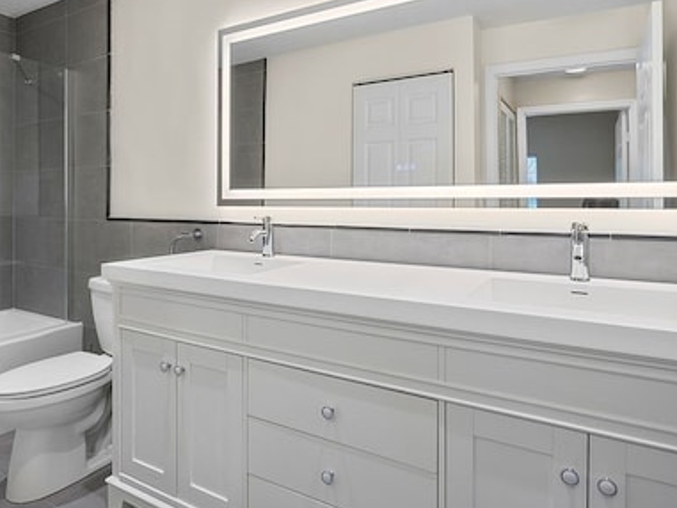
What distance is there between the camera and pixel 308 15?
1.89 meters

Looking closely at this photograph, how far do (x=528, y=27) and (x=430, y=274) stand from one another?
862 mm

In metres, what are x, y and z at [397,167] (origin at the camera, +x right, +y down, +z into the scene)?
(0.22, -0.33, 1.77)

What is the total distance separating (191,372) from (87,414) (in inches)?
33.8

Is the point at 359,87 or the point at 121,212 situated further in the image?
the point at 121,212

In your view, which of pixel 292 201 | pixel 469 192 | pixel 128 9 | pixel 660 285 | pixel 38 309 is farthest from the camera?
pixel 38 309

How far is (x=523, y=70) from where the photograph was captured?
5.03ft

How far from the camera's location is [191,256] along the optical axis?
2000 millimetres

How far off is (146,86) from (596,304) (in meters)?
2.24

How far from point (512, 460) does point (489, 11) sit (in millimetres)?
1352

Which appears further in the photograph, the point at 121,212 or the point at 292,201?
the point at 121,212

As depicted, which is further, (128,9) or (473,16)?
(128,9)

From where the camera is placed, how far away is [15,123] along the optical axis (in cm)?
269

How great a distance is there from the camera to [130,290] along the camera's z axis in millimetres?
1687

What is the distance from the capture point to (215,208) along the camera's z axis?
2237 millimetres

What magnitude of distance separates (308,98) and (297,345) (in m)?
1.08

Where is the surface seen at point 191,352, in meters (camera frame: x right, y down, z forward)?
(-0.47, 0.31, 1.54)

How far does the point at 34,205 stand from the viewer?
2.81 m

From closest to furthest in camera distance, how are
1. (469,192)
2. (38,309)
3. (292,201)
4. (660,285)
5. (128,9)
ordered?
(660,285) < (469,192) < (292,201) < (128,9) < (38,309)

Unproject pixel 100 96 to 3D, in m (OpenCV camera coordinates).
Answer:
(-1.33, -0.88, 2.55)

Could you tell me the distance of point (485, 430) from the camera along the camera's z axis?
3.61 feet

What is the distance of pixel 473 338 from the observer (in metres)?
1.09

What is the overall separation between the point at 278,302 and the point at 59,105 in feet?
7.38
